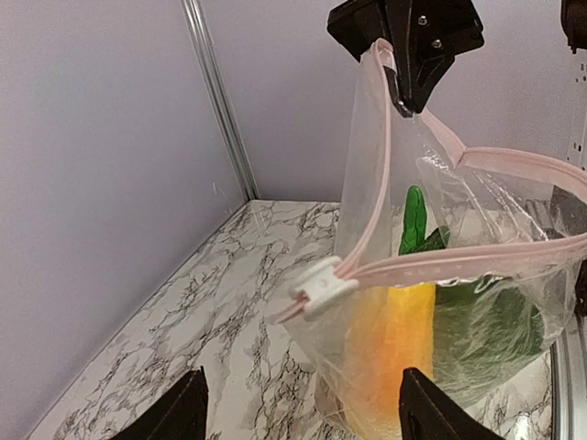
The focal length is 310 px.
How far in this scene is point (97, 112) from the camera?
479 mm

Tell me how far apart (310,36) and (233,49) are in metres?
0.21

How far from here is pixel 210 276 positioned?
0.61 metres

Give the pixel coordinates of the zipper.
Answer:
(477, 258)

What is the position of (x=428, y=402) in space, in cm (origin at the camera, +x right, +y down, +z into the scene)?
(3.4, 4.6, 6.8)

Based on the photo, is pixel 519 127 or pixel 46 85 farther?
pixel 519 127

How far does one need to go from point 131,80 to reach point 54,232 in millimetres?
341

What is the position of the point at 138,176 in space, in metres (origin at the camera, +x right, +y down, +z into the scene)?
(-0.333, -0.103, 0.581)

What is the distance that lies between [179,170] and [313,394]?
554 millimetres

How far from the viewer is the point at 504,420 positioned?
0.805 ft

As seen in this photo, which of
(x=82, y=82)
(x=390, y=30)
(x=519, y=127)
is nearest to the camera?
(x=390, y=30)

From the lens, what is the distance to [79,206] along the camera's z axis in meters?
0.47

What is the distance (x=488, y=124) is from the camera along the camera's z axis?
0.52 meters

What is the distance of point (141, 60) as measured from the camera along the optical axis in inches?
21.38

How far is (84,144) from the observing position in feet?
1.52

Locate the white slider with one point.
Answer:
(316,286)

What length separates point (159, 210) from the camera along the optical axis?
63.1 cm

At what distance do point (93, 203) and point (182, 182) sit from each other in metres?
0.23
